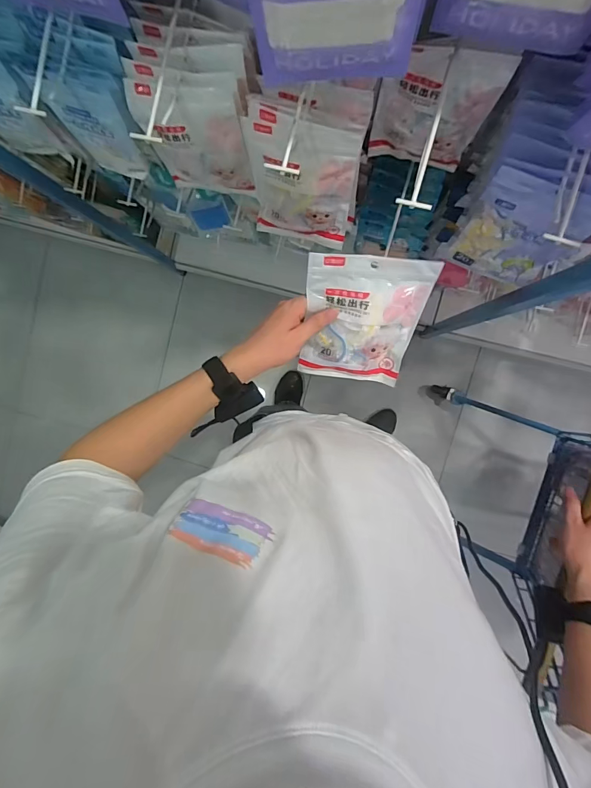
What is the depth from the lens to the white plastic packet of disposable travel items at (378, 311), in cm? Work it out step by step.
Edges: (308, 257), (442, 270)
True span across the view ≈ 18.7 cm
Apparent span = √((442 − 308)² + (270 − 257)²) = 135 px
Focal length ≈ 390 px
Distance from the camera = focal length × true span / apparent span = 390 × 18.7 / 135 = 54.0 cm
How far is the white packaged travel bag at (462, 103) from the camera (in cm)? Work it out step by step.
Edges: (382, 80), (497, 101)
True span across the view ≈ 17.6 cm
Apparent span = √((497 − 382)² + (101 − 80)²) = 117 px
Distance from the camera = focal length × true span / apparent span = 390 × 17.6 / 117 = 58.7 cm
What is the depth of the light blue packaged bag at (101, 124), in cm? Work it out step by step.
Edges: (54, 75), (142, 180)
True span across the view ≈ 21.9 cm
Apparent span = √((142 − 54)² + (180 − 75)²) = 137 px
Distance from the camera = focal length × true span / apparent span = 390 × 21.9 / 137 = 62.3 cm
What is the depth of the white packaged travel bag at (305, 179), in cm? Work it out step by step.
Edges: (304, 119), (304, 240)
True span across the view ≈ 18.5 cm
Apparent span = 240 − 119 = 121 px
Distance from the camera = focal length × true span / apparent span = 390 × 18.5 / 121 = 59.6 cm
